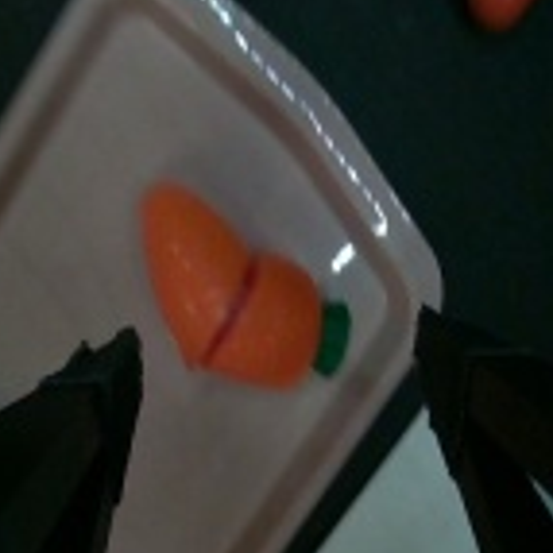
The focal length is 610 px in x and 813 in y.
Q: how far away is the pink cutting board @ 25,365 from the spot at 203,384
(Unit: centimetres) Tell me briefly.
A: My estimate is 6.2 cm.
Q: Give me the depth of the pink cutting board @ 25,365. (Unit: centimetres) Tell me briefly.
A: Approximately 20.8 cm.
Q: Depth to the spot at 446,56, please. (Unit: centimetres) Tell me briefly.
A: 20.4 cm from the camera.
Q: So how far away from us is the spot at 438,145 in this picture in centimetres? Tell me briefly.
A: Estimated at 21.0 cm.
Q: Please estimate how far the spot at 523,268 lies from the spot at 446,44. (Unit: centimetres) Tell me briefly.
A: Close to 6.6 cm.
